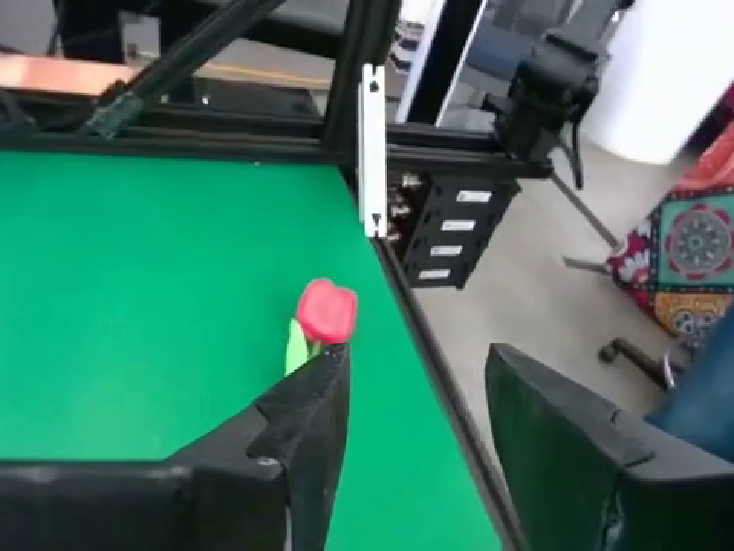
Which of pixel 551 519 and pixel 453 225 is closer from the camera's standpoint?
pixel 551 519

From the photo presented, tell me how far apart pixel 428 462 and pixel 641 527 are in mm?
266

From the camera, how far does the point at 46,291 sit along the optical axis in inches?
12.77

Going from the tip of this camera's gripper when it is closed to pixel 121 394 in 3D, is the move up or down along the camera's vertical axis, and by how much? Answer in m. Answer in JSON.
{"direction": "down", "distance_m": 0.049}

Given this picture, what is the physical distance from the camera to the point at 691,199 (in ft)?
5.52

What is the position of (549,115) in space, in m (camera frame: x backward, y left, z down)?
(-0.563, -0.210, -0.183)

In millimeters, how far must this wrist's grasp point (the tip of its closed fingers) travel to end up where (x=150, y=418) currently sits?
228

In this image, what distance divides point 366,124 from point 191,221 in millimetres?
181

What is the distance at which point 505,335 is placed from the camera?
1.62m

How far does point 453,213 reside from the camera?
0.62 metres

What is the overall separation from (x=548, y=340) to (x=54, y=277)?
157.4 cm

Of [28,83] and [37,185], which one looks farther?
[28,83]

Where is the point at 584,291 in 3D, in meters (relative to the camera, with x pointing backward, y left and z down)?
(-1.895, -0.844, 0.062)

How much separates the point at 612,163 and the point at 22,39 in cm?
292.8

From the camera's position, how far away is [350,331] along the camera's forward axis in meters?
0.34

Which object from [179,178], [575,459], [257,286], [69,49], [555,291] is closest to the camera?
[575,459]

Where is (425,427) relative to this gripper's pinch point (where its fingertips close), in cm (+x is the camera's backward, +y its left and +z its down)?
(-21.2, -2.7, 7.9)

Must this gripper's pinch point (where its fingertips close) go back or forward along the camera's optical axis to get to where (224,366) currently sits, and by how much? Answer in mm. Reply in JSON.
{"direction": "forward", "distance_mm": 208}

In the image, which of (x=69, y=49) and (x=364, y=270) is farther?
(x=69, y=49)

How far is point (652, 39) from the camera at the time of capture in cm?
237.5

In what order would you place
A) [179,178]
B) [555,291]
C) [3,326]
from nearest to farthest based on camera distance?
[3,326] < [179,178] < [555,291]

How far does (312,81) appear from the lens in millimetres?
643

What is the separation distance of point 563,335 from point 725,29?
5.806ft

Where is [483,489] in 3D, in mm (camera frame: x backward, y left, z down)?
(-301, -72, 132)

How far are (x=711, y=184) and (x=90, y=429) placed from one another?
191.9 centimetres

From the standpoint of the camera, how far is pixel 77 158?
1.391ft

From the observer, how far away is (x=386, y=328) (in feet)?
1.23
